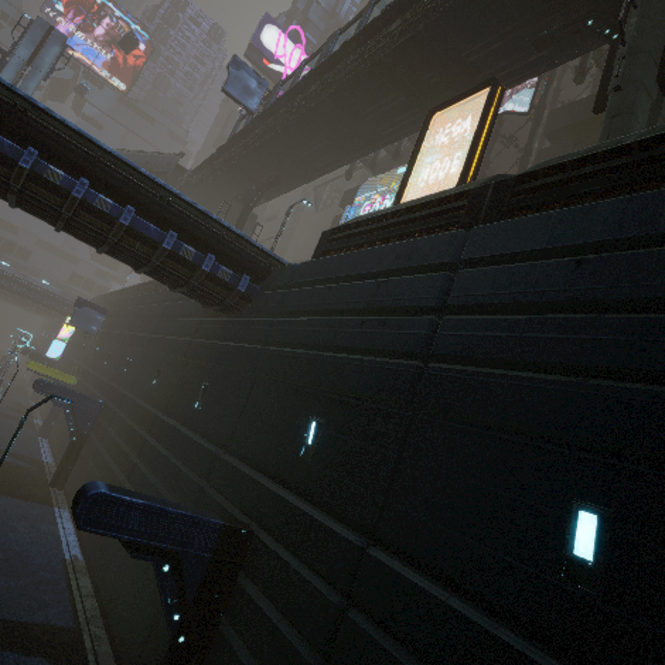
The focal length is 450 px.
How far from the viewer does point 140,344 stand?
23650 millimetres

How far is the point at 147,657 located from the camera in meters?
10.9

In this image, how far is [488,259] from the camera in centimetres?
822

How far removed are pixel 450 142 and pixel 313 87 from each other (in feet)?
35.2

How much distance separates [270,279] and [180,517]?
26.5 ft

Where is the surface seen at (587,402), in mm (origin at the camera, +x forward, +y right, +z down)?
(5950, 3126, 853)

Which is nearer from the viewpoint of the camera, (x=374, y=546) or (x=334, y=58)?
(x=374, y=546)

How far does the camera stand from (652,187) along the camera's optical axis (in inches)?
289

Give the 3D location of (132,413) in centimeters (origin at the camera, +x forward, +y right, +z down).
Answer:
(1949, -895, 359)

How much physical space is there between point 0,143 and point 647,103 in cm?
1587

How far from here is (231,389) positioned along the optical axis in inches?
543

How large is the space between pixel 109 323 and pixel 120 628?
25686 mm

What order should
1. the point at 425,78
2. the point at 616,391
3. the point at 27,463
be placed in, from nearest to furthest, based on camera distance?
the point at 616,391
the point at 425,78
the point at 27,463

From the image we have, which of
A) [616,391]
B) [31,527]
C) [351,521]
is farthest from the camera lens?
[31,527]

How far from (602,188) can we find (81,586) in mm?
17911

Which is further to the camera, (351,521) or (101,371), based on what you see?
(101,371)

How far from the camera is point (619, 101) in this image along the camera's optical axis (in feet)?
37.6

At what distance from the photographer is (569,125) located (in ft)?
75.3

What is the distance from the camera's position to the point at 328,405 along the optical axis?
9985mm

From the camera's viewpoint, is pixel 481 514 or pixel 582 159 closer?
pixel 481 514

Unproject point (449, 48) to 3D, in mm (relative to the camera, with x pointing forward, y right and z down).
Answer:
(18167, 4555, -11283)

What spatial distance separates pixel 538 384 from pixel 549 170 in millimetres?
4507

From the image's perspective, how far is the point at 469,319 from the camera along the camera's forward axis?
7893 millimetres
